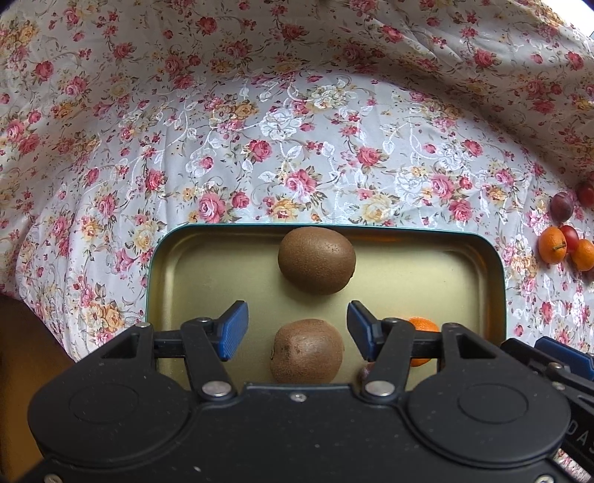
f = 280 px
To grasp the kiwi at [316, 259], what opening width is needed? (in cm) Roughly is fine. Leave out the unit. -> 6
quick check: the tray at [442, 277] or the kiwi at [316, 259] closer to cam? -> kiwi
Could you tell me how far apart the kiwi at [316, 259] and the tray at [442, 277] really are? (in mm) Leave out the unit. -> 130
